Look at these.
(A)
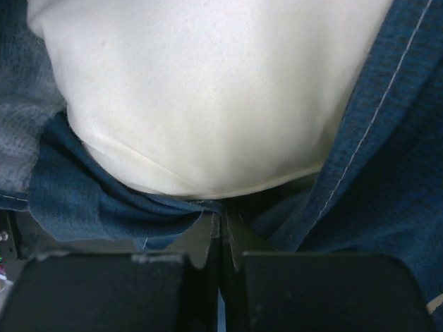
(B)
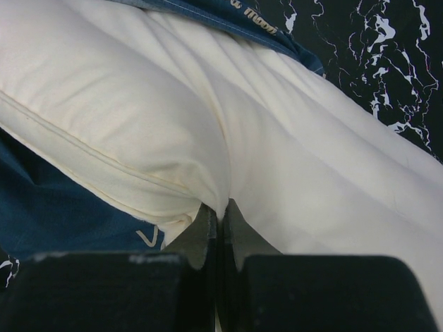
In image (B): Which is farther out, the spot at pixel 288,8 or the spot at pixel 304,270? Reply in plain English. My answer is the spot at pixel 288,8.
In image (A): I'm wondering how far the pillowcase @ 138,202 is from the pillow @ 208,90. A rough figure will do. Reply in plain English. Around 6 cm, point to point.
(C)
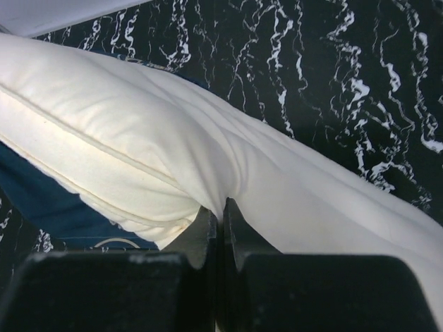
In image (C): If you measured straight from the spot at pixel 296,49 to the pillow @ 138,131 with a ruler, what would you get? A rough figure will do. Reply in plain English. Best guess: 45 cm.
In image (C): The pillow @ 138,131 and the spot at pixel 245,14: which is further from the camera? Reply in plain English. The spot at pixel 245,14, I'd say.
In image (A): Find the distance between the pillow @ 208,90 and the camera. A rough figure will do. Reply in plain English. I'd estimate 10 cm.
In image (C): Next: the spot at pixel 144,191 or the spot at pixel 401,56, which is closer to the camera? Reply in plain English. The spot at pixel 144,191 sits closer.
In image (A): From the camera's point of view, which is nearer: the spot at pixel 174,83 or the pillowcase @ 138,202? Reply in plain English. That's the spot at pixel 174,83.
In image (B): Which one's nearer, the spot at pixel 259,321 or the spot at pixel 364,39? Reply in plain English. The spot at pixel 259,321, it seems.
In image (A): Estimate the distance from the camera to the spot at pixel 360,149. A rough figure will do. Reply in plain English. 9 cm, roughly.
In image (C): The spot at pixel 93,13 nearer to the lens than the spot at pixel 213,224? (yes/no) no
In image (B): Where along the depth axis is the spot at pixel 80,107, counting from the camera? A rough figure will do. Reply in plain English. 15 cm.
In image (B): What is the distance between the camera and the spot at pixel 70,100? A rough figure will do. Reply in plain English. Its depth is about 15 cm.
